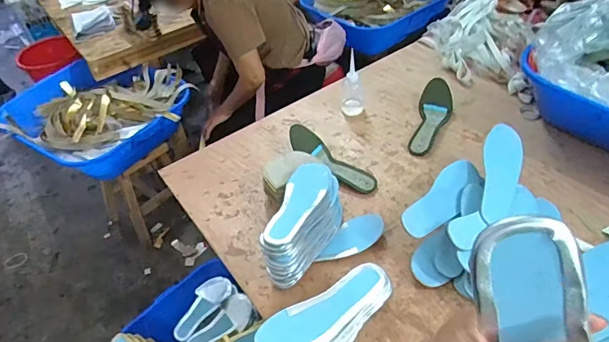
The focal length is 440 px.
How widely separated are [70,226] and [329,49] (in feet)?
4.61

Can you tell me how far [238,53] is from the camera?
1.38 m

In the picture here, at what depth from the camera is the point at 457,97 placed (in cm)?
123.2

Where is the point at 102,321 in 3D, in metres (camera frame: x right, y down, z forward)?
(-0.755, 0.560, 1.649)

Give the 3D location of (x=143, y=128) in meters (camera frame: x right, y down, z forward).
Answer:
(-0.535, -0.141, 1.465)

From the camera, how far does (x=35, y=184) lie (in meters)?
2.23

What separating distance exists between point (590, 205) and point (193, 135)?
170.5cm

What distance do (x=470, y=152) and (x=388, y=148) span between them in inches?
7.85

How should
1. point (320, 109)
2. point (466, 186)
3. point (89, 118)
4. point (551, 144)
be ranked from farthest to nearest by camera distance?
1. point (89, 118)
2. point (320, 109)
3. point (551, 144)
4. point (466, 186)

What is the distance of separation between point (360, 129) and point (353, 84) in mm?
125

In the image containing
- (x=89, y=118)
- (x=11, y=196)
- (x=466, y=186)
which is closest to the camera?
(x=466, y=186)

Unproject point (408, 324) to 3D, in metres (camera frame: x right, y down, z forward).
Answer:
(0.189, 0.279, 0.804)

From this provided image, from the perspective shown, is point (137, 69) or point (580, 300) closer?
point (580, 300)

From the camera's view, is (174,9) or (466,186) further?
(174,9)

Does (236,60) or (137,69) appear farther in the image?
(137,69)

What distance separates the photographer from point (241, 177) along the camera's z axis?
111.0 cm

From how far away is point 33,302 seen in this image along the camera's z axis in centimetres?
174.2

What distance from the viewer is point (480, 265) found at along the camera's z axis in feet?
0.90

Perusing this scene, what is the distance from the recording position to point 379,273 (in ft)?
2.58

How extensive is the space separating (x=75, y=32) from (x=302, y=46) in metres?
0.98

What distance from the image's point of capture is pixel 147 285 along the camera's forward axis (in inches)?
68.43

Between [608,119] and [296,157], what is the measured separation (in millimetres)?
675

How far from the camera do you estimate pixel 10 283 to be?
1.80 metres
